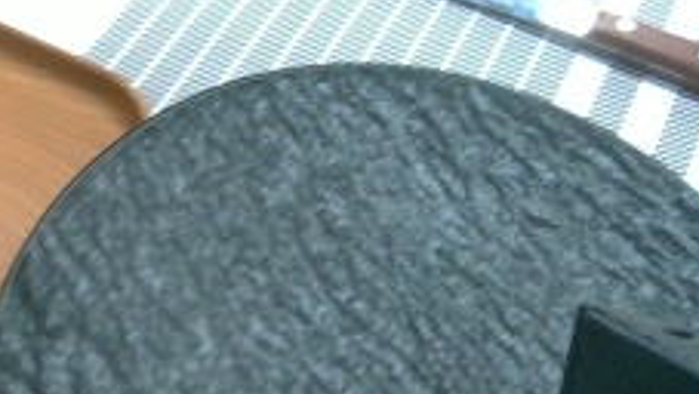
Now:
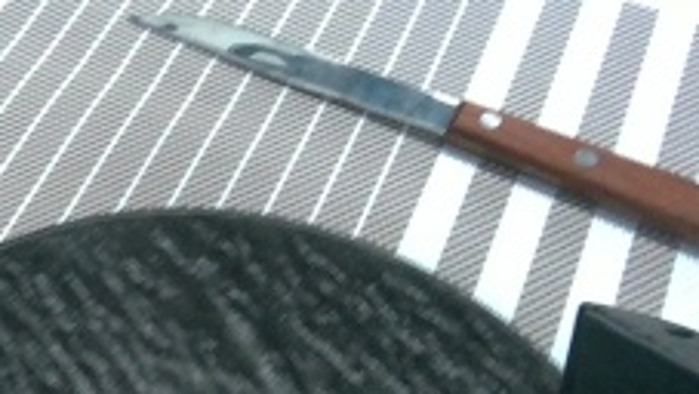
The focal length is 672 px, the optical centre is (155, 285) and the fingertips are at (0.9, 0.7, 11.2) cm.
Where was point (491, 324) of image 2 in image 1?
[637, 157]
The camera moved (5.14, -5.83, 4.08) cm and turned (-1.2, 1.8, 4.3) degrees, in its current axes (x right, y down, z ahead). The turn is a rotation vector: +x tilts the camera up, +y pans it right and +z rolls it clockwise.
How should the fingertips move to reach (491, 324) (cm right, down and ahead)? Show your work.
Same point in image 1: (637, 157)
Lens distortion: small
Without the rotation = (637, 157) rotated by (1.2, -1.8, -4.3) degrees = (597, 111)
Shift in y = 111 − 324 = -213 px
Pixels from centre = 111 − 285 = -174 px
Depth = (focal length × move down − pixels from centre × move ahead) / shift = (672 × (-5.83) − (-174) × 4.08) / (-213) = (-3917.76 − (-709.92)) / (-213) = -3207.84 / (-213) = 15.1 cm
Right of the camera = (x − centre x) × depth / focal length = (491 − 155) × 15.1 / 672 = 7.5 cm
Down from the camera = (y − centre y) × depth / focal length = (324 − 285) × 15.1 / 672 = 0.9 cm
From the fingertips = (right, down, depth) − fingertips = (7.5, 0.9, 15.1) − (0.9, 0.7, 11.2) = (6.6, 0.2, 3.9) cm
Between the fingers? no
